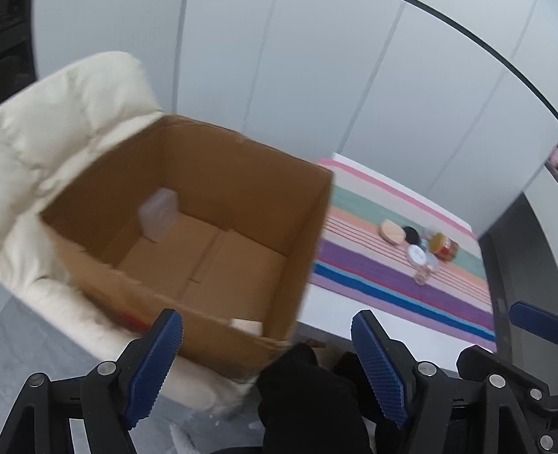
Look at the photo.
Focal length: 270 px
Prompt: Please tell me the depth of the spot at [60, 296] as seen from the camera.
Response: The camera is 0.264 m from the spot at [60, 296].

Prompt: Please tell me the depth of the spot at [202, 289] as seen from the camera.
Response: The camera is 0.439 m from the spot at [202, 289].

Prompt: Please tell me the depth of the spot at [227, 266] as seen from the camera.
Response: The camera is 0.483 m from the spot at [227, 266].

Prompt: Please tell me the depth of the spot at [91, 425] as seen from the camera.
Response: The camera is 0.042 m from the spot at [91, 425].

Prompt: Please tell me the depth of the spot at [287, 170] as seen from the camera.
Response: The camera is 0.407 m from the spot at [287, 170].

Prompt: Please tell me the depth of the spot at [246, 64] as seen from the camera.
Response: The camera is 1.032 m from the spot at [246, 64].

